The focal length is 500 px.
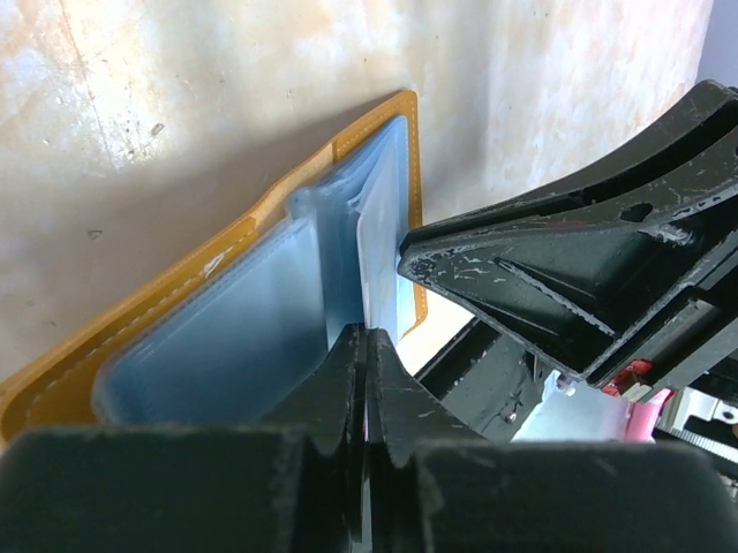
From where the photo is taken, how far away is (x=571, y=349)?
0.615 ft

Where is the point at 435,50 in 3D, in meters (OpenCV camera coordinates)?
(0.025, -0.084, 0.185)

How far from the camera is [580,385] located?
52.0cm

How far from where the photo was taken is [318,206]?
140mm

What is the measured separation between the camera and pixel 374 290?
0.516 ft

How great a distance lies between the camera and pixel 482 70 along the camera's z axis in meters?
0.213

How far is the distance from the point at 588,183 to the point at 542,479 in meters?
0.166

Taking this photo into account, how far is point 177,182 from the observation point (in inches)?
4.95

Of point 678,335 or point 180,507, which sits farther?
point 678,335

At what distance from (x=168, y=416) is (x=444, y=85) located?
0.154m

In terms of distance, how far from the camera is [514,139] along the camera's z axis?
0.832 ft

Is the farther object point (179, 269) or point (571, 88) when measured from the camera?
point (571, 88)

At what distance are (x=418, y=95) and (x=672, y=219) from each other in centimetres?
9.6

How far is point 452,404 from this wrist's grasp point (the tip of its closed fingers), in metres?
0.160

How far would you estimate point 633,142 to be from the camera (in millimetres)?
177

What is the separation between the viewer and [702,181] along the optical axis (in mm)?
144

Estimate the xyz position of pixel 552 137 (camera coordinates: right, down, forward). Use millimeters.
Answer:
(106, -80, 286)

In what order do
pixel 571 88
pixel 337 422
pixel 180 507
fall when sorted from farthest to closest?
pixel 571 88, pixel 337 422, pixel 180 507

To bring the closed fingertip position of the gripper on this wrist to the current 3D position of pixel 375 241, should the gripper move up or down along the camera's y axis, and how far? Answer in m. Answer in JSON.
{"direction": "up", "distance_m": 0.030}

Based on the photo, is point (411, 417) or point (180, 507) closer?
point (180, 507)

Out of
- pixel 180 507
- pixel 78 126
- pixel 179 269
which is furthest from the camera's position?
pixel 179 269

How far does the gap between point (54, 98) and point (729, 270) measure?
0.183 m

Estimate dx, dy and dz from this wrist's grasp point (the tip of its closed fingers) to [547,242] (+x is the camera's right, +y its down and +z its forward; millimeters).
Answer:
(61, -31, 18)

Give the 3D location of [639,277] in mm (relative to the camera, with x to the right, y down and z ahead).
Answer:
(92, 0, 169)

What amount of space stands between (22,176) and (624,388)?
190 millimetres

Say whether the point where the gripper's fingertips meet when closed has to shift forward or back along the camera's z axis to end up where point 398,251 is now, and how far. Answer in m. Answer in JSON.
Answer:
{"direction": "forward", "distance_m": 0.036}

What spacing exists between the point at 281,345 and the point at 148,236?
46 millimetres
